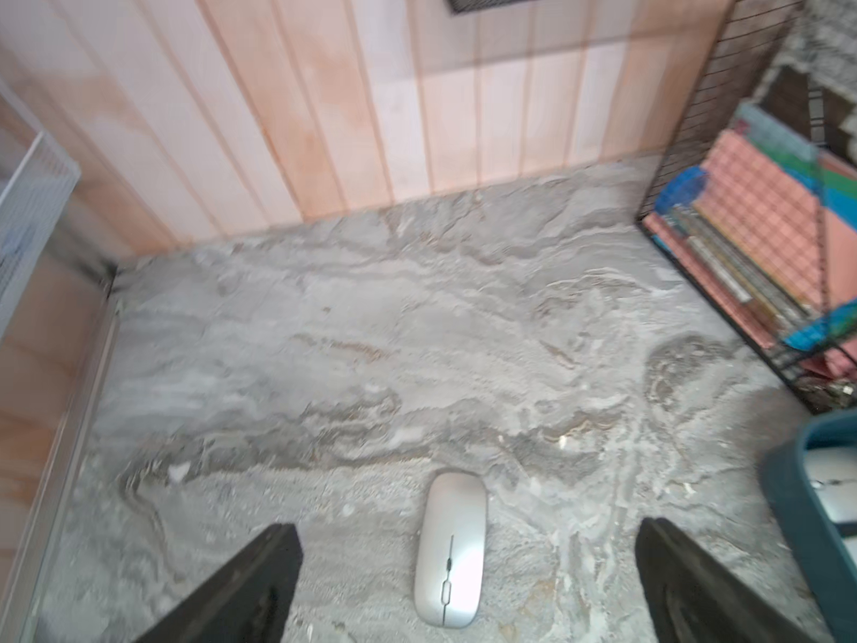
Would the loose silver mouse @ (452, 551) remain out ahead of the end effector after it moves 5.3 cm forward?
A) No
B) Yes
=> B)
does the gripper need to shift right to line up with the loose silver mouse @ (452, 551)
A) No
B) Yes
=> A)
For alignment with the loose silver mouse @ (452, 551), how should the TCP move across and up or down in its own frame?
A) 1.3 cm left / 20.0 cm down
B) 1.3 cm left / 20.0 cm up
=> A)
